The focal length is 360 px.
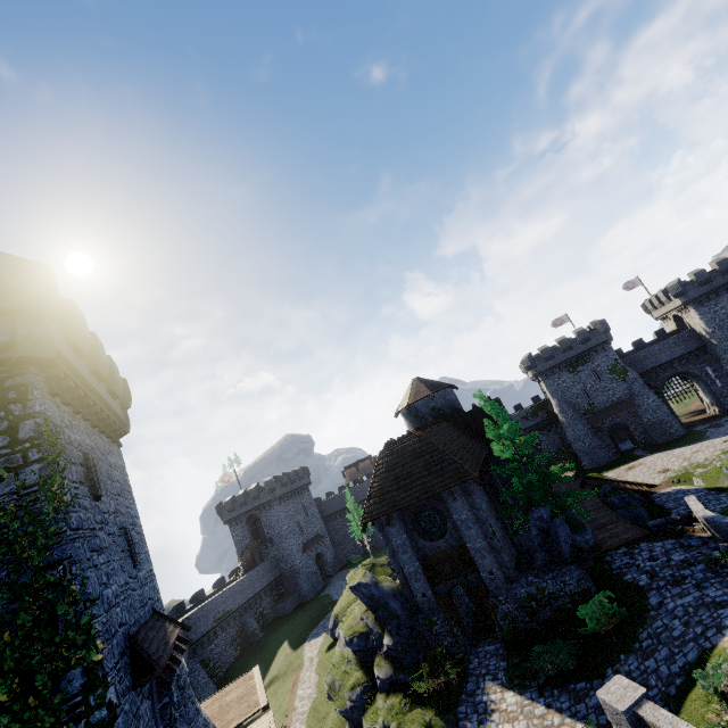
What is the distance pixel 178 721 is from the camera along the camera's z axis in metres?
13.2

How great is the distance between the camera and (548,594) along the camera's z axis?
16969mm

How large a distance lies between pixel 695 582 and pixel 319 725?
2223 cm

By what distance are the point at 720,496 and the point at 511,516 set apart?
12.3 m

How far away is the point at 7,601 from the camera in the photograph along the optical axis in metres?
8.48

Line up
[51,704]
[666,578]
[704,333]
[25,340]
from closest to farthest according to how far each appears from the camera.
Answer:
[51,704], [25,340], [666,578], [704,333]

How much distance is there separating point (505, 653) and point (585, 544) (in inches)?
245

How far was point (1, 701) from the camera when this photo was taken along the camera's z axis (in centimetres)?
786

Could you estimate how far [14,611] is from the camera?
27.7ft

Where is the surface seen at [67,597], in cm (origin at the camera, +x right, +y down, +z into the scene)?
(-719, 567, 883)

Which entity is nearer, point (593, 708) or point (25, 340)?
point (25, 340)

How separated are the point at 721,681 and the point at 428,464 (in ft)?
42.0

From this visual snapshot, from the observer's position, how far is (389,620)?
62.7 ft

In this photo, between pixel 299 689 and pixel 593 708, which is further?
pixel 299 689

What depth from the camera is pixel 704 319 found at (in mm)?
45906

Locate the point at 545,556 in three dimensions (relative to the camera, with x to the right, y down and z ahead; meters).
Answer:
(8.77, 9.32, 17.59)

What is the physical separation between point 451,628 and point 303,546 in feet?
134

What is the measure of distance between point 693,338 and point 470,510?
163ft

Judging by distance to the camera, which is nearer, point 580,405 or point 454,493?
point 454,493

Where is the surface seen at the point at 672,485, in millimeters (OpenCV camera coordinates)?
(23730, 9308, 27969)

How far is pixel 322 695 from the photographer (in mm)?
25125

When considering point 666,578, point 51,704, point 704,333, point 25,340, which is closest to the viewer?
point 51,704

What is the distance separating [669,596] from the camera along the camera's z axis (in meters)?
13.6
